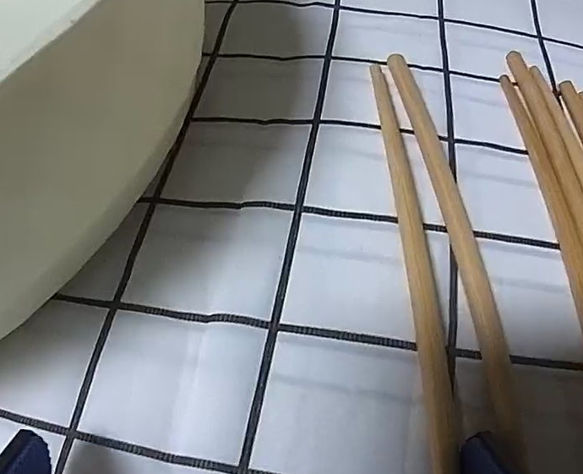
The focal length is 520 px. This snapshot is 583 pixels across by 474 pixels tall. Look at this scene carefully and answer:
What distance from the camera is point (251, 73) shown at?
19.6cm

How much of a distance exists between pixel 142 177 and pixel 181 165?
28 millimetres

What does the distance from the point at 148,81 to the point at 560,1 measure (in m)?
0.207

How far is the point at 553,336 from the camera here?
12.8 centimetres

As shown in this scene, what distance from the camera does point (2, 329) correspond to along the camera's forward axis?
0.121 meters

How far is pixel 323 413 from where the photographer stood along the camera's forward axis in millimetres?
120

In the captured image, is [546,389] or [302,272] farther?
[302,272]

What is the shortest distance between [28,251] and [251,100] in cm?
10.5

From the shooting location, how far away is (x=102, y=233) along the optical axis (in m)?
0.137

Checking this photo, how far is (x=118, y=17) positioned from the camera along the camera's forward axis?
0.096m

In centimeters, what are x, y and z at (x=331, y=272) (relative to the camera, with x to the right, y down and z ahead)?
(1.1, 1.0, 14.3)

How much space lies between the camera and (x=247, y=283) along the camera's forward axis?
142 mm

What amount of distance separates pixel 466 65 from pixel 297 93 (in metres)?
0.071

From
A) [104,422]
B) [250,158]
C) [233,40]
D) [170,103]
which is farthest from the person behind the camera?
[233,40]

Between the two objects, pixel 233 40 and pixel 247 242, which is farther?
pixel 233 40

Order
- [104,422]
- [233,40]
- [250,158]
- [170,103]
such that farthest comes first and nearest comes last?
[233,40] → [250,158] → [170,103] → [104,422]

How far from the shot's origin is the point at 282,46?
0.204m

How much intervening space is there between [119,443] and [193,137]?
0.348ft

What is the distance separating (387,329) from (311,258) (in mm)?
30

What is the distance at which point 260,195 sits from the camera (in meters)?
0.160

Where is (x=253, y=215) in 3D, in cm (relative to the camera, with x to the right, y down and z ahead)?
(-1.1, -0.6, 15.5)

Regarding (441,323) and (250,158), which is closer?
(441,323)

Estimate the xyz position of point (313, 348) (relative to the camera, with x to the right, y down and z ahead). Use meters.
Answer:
(0.006, 0.028, 0.130)
